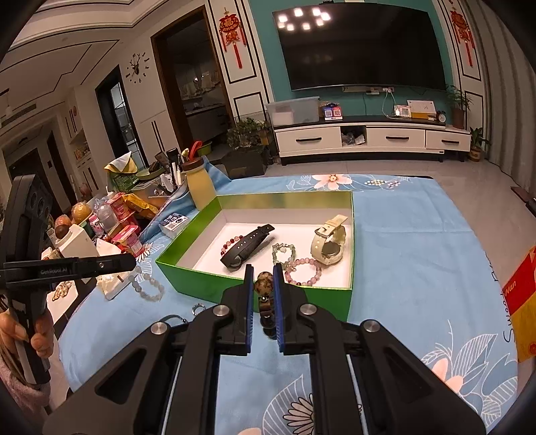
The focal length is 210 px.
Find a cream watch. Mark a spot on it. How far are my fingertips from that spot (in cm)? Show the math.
Where the fingertips would meet: at (266, 274), depth ≈ 12.9 cm
Cream watch: at (326, 251), depth ≈ 29.9 cm
Ahead = object depth − fingertip depth = 29.9 − 12.9 = 17.0 cm
Right of the fingertips ≈ 9.2 cm
Down from the fingertips ≈ 1.4 cm
Distance = √(ahead² + right² + down²) = √(17.0² + 9.2² + 1.4²) = 19.4 cm
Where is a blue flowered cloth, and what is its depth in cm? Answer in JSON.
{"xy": [425, 278], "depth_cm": 22.1}
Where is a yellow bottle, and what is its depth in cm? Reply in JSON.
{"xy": [200, 183], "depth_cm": 52.2}
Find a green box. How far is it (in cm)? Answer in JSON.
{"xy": [201, 284], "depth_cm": 25.8}
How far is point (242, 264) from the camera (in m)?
0.341
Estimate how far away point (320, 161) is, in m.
1.880
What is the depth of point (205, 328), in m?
0.067
